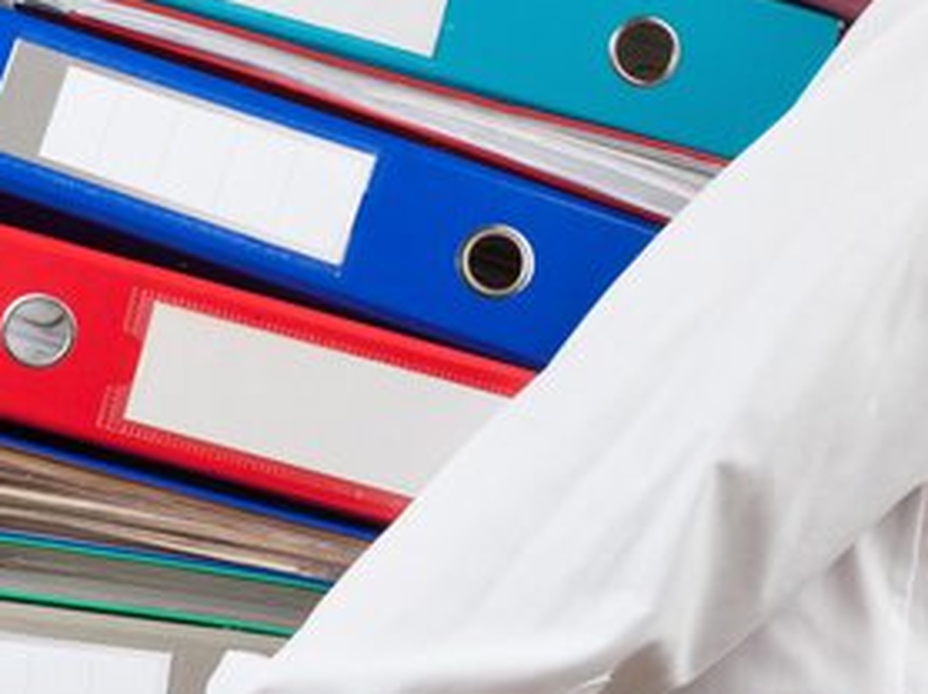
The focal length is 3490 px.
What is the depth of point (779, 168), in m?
1.259
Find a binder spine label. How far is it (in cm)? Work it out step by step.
Pixel: (181, 151)
Edge pixels: (1, 91), (358, 211)
Span in pixels = sqrt((358 - 1)^2 + (211 - 91)^2) = 377 px
Physical span: about 15.3 cm
Depth = focal length * physical span / span in pixels = 3490 * 15.3 / 377 = 141.6 cm
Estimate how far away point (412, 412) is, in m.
1.398
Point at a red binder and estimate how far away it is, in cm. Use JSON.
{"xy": [155, 365], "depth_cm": 140.4}
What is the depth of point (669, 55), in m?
1.430
